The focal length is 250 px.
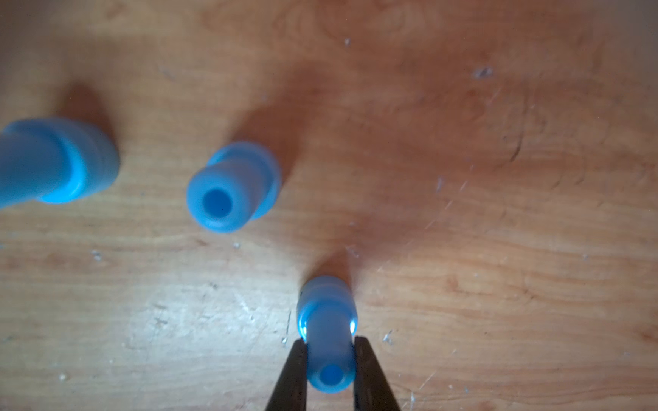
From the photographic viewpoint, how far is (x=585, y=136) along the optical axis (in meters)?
0.109

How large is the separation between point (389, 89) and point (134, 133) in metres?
0.099

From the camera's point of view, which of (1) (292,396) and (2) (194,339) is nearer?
(1) (292,396)

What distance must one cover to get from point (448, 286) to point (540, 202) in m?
0.055

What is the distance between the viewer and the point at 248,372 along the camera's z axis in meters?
0.129

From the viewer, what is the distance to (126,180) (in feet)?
0.336

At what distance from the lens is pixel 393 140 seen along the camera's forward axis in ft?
0.343

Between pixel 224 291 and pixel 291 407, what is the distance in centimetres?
6.9

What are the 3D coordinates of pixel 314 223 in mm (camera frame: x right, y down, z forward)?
(-6, 7, 111)

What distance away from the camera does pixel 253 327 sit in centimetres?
12.3

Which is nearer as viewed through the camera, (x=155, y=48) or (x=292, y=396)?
(x=292, y=396)

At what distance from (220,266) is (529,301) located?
0.506ft

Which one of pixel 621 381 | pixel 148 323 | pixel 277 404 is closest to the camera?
pixel 277 404

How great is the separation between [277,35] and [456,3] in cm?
6.7

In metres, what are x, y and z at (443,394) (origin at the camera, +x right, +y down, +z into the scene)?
(0.064, 0.100, 0.141)

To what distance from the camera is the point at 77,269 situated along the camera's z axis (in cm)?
11.0

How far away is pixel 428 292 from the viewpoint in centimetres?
12.4

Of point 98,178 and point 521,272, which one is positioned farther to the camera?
point 521,272

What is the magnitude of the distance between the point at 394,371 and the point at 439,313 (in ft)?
0.127

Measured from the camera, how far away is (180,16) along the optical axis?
9.0cm

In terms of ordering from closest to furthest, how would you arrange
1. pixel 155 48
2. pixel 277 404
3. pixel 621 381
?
pixel 277 404, pixel 155 48, pixel 621 381

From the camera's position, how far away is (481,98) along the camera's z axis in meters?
0.103

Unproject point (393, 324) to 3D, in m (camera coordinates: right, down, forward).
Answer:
(0.033, 0.056, 0.127)
